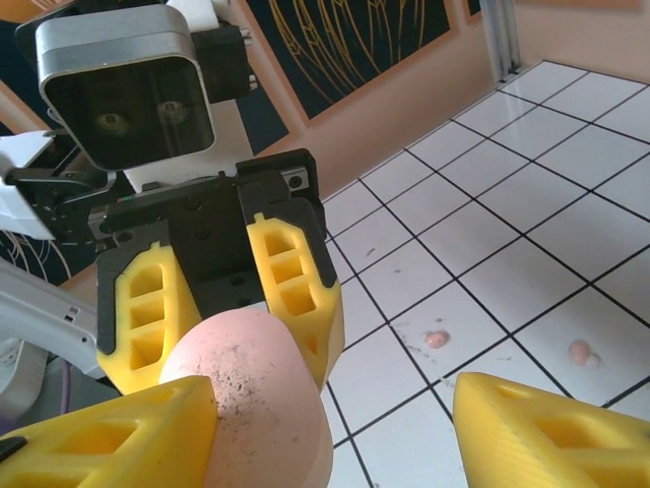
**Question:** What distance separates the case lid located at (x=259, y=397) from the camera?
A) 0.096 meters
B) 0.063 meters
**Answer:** A

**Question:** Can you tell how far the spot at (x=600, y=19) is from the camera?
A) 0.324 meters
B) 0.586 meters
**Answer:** B

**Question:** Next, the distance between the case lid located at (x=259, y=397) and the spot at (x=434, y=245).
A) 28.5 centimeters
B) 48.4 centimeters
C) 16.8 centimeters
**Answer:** B

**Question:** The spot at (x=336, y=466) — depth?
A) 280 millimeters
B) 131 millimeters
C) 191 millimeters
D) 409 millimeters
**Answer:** D

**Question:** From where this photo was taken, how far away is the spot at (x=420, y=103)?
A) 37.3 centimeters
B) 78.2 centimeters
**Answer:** B

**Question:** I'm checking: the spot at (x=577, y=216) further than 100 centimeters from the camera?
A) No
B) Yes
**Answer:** A

